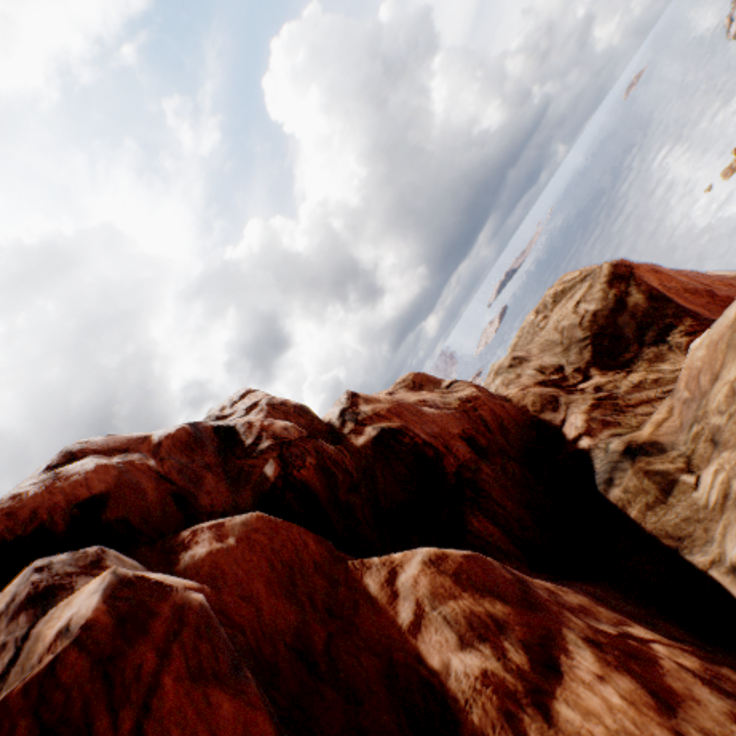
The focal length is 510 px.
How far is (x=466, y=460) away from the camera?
43.9 ft

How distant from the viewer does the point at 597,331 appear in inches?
740

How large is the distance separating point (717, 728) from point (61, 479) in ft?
29.0

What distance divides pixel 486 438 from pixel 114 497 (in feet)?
34.8

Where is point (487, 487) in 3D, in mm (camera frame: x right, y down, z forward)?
(2913, 2997, 12362)

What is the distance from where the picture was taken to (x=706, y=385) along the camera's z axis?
10840mm

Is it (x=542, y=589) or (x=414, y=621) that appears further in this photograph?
(x=542, y=589)

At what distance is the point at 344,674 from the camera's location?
5965 millimetres

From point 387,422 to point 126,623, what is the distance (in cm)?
958

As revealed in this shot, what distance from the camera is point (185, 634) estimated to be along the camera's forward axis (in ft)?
13.4

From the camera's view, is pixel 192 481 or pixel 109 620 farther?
pixel 192 481

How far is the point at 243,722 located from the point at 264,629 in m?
2.31

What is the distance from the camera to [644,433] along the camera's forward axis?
40.9 ft

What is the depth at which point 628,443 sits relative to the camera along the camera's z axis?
12524mm

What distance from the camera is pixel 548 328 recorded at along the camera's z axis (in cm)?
2222

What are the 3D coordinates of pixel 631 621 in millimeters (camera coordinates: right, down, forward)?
(3989, 3884, 7497)

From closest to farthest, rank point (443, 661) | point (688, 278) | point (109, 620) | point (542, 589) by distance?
point (109, 620)
point (443, 661)
point (542, 589)
point (688, 278)

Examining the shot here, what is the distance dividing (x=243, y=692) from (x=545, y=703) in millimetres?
3119

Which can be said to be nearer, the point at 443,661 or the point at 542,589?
the point at 443,661

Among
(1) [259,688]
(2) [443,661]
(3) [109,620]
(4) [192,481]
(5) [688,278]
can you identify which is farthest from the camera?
(5) [688,278]

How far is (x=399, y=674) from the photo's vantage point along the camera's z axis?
5.75 meters

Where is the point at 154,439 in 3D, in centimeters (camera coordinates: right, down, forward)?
(-423, 146, 984)

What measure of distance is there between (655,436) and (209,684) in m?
11.3
